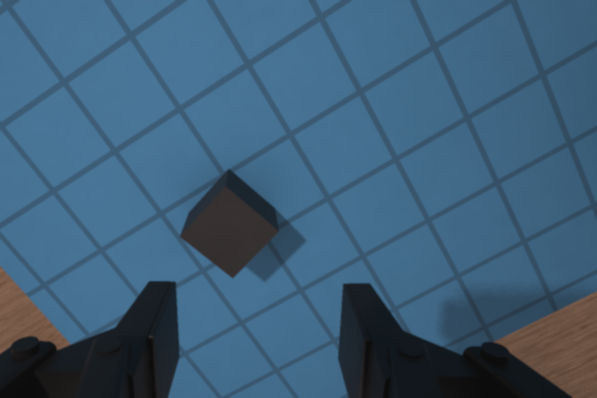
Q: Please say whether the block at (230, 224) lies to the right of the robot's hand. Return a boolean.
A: False
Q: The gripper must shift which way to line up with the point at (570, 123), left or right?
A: Right.
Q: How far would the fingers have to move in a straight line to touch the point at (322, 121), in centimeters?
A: 18.4 centimeters.
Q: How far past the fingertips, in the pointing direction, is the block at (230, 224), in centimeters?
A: 13.6 centimeters.
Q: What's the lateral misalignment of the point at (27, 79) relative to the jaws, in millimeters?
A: 140 millimeters left.
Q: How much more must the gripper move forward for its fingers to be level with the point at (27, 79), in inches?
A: 6.7 inches.
